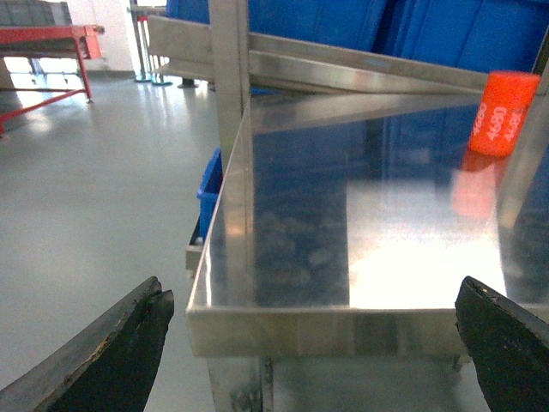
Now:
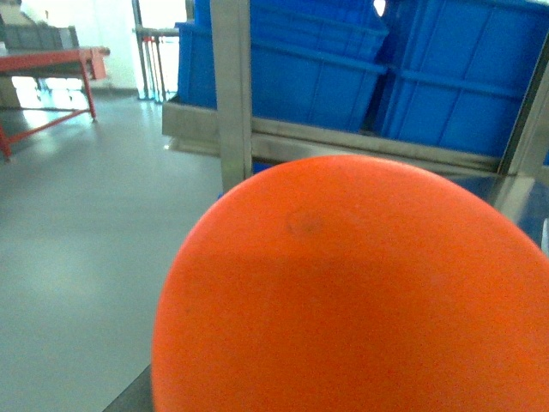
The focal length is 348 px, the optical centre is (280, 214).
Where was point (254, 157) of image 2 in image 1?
[252, 76]
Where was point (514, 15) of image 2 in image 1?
out of view
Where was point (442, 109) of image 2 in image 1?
[461, 22]
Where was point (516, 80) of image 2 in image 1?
out of view
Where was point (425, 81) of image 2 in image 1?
out of view
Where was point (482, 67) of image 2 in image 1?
out of view
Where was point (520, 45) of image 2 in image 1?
out of view
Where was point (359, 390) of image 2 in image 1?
out of view
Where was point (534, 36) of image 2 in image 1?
out of view
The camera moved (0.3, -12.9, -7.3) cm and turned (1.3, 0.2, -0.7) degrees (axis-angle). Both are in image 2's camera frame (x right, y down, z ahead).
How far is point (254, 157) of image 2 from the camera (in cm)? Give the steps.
Same point in image 1: (252, 76)
Lens distortion: small
With the camera's turn undone = (252, 76) rotated by (-1.3, -0.2, 0.7) degrees = (253, 85)
Parallax in y = 85 - 157 = -72 px
Pixels from centre = 85 - 214 = -129 px
Depth = (focal length × move down - pixels from centre × move ahead) / parallax = (348 × (-12.9) - (-129) × (-7.3)) / (-72) = (-4489.2 - 941.7) / (-72) = -5430.9 / (-72) = 75.4 cm
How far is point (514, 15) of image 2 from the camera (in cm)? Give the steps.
Same point in image 1: out of view, so can't triangulate
Estimated depth ≈ 67.5 cm
